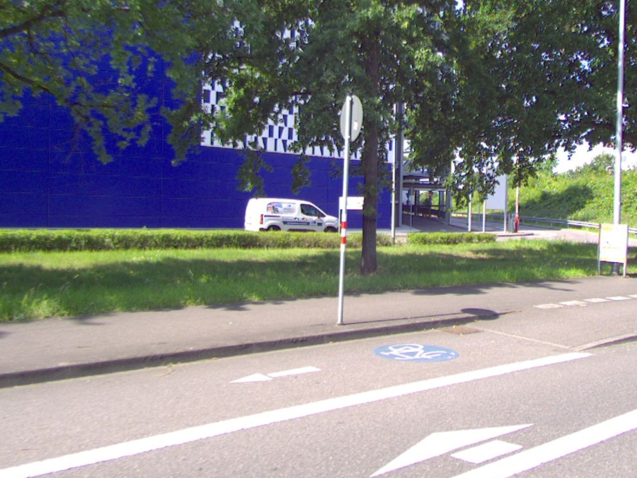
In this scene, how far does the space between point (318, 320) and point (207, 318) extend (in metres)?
1.48

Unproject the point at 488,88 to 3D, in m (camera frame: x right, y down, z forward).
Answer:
(4.64, -3.91, 16.91)

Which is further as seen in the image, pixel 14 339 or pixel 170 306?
pixel 170 306

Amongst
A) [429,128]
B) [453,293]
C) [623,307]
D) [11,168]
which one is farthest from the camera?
[11,168]

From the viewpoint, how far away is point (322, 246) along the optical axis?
24.3m

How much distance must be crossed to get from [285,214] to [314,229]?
1575 mm

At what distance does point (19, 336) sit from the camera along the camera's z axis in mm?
7242

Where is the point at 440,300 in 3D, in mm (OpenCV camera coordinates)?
(2063, 996, 10573)

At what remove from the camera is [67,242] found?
62.8 feet

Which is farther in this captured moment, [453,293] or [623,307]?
[453,293]

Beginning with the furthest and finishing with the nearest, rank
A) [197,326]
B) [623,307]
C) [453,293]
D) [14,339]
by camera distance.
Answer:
[453,293], [623,307], [197,326], [14,339]

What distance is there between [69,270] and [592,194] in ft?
225

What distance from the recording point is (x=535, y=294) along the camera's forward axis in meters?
11.5

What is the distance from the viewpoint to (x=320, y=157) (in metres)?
41.6

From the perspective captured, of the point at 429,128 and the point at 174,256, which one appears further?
the point at 429,128

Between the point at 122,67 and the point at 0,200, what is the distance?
81.5ft

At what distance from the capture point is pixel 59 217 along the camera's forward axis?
107 ft

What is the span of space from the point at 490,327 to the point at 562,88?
12079 mm

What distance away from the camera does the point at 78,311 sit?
8796 mm

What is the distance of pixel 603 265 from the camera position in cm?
1768

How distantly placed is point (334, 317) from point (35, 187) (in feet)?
88.5

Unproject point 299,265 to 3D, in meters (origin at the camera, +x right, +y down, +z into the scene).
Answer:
(-0.51, 0.72, 18.28)

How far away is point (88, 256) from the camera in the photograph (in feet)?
58.5
